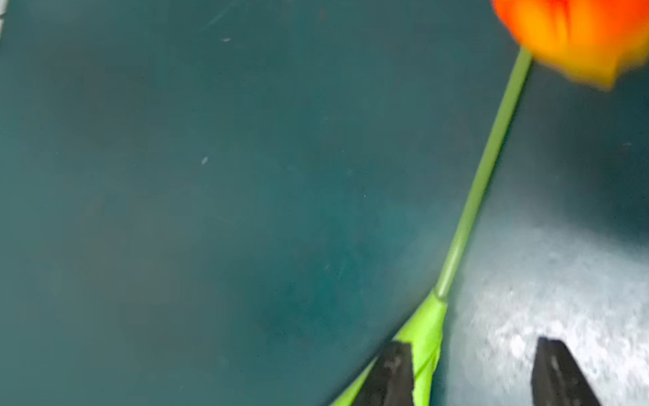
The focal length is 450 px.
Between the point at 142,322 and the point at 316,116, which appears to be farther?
the point at 142,322

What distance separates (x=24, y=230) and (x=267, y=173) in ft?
0.588

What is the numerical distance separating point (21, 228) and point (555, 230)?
304 mm

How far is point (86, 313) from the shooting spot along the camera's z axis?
0.302 meters

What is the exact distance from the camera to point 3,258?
0.342 meters

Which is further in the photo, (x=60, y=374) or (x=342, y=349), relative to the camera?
(x=60, y=374)

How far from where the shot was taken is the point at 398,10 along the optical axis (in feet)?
0.550

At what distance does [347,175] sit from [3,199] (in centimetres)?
23.7

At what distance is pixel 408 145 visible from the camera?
174 millimetres

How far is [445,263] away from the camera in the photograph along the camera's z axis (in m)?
0.171

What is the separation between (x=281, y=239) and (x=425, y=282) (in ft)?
0.227

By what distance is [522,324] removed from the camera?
0.158m

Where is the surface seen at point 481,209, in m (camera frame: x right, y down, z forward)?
(0.057, 0.003, 0.160)

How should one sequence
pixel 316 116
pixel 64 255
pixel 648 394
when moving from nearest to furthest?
pixel 648 394 < pixel 316 116 < pixel 64 255

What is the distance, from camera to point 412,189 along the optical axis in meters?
0.176

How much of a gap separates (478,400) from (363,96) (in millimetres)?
117

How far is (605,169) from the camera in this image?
0.132m

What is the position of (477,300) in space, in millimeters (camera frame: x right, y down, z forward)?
(56, 34, 167)

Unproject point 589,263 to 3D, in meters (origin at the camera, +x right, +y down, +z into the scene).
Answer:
(0.088, 0.021, 0.140)

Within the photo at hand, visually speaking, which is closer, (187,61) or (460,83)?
(460,83)

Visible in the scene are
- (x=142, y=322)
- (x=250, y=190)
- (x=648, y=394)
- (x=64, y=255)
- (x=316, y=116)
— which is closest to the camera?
(x=648, y=394)

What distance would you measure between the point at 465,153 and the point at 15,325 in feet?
0.967

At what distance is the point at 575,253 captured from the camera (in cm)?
14.2
